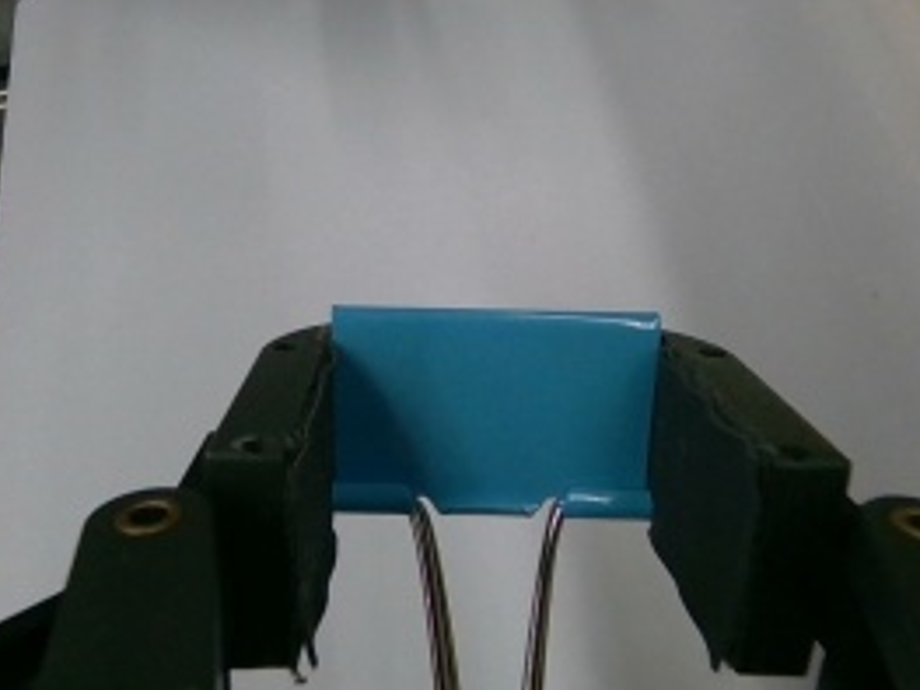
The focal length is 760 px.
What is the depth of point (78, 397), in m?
0.22
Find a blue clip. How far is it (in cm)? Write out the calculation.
Position in the image: (491, 401)
Edges: (493, 511), (497, 312)
Span in the image = √((497 − 493)² + (511 − 312)²) = 199 px
True span ≈ 2.3 cm
Depth = focal length × true span ÷ span in the image = 760 × 2.3 ÷ 199 = 8.8 cm
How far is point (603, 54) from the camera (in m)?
0.25
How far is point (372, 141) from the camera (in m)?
0.25
